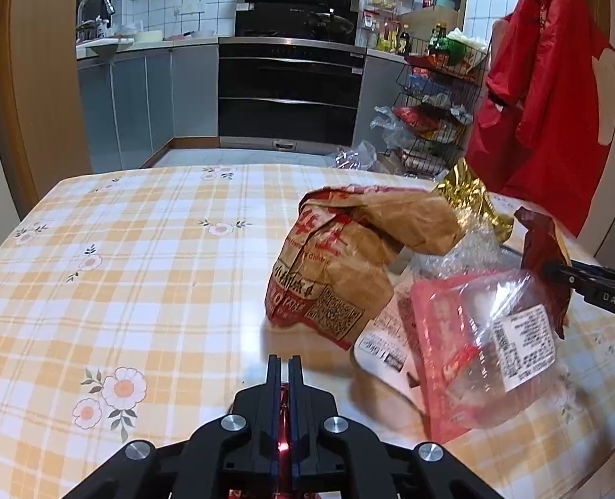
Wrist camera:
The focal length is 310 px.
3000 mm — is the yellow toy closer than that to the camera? Not in the image
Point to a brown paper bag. column 350, row 262
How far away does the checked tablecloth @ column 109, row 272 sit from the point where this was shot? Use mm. 288 mm
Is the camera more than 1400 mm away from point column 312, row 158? Yes
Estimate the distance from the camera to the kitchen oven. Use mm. 1804 mm
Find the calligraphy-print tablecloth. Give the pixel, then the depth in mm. No calligraphy-print tablecloth in this image
